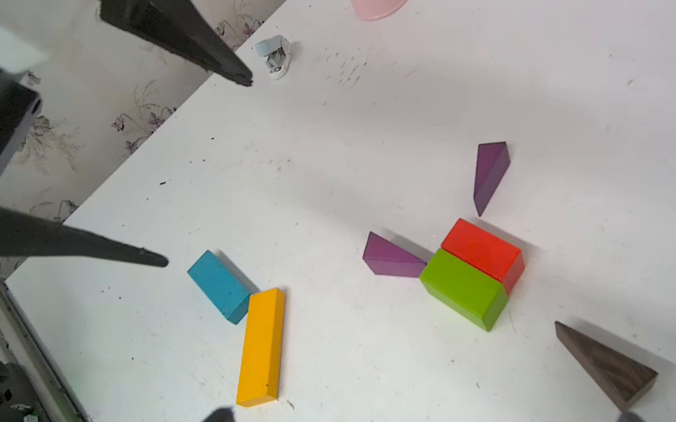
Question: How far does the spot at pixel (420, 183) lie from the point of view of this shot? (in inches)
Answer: Approx. 16.4 inches.

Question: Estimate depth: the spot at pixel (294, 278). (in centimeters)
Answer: Approx. 42.4 centimeters.

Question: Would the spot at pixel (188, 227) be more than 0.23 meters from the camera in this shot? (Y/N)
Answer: Y.

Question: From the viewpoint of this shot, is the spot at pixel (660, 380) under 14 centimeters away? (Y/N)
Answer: N.

